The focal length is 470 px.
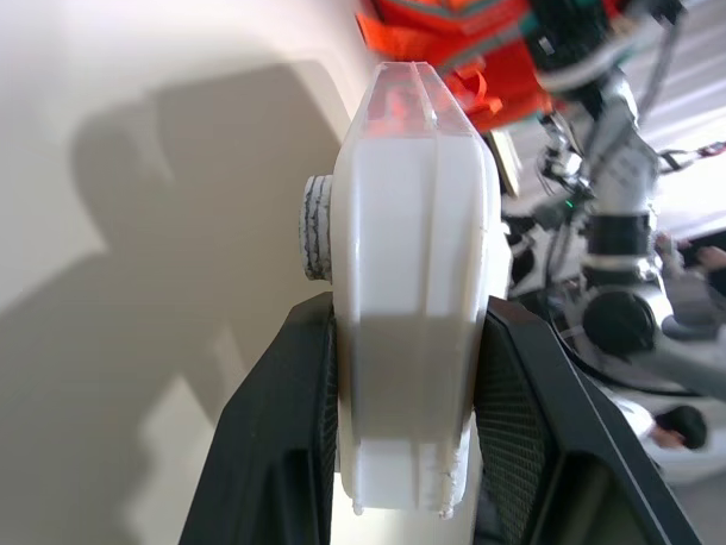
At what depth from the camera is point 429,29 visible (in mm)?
369

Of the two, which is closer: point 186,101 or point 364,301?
point 364,301

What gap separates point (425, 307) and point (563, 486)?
0.030 m

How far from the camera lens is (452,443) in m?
0.087

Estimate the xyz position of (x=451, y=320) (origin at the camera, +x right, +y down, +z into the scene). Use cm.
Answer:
(1.4, 0.8, 7.4)

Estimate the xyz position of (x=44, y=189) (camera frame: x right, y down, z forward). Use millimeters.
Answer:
(-62, -16, 90)

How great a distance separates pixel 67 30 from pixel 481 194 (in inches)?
3.87

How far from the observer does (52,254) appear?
0.088 meters

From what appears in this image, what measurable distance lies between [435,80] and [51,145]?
0.290ft

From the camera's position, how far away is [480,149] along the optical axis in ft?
0.227

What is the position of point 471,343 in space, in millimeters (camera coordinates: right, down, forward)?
(18, 11, 76)

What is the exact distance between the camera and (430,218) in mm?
69

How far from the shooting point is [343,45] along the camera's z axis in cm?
25.2

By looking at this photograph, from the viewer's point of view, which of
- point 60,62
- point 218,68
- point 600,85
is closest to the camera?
point 60,62

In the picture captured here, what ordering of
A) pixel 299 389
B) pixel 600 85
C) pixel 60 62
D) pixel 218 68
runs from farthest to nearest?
pixel 600 85, pixel 218 68, pixel 60 62, pixel 299 389

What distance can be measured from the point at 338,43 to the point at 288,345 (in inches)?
8.67

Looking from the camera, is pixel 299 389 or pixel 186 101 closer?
pixel 299 389

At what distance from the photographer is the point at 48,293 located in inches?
3.38

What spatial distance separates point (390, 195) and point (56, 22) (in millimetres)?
88

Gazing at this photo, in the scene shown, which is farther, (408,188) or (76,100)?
(76,100)

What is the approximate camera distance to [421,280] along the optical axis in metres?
0.072

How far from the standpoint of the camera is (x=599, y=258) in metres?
0.380
